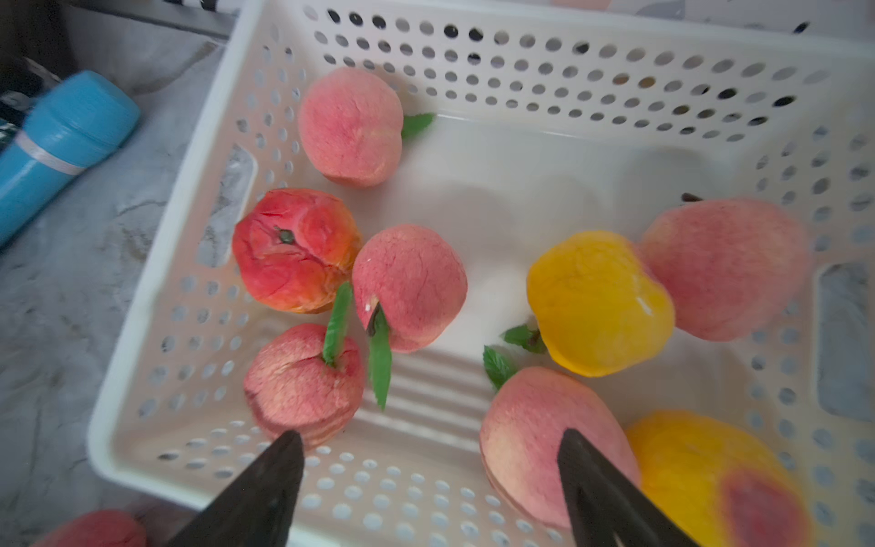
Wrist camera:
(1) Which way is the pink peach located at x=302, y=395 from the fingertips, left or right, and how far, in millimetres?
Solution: left: 67
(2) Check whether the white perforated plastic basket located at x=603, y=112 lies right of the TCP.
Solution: yes
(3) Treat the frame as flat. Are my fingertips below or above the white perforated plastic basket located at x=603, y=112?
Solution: below
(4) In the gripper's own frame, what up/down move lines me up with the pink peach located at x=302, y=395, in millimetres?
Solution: down: 36
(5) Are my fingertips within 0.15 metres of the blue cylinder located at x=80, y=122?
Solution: no
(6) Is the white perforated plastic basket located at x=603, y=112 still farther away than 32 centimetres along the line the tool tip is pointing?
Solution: no
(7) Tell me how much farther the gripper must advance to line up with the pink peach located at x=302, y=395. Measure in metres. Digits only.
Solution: 0.051
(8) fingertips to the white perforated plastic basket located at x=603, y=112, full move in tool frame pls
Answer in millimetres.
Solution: right: 113, up: 85 and forward: 165
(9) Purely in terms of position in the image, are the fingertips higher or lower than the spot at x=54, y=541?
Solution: higher
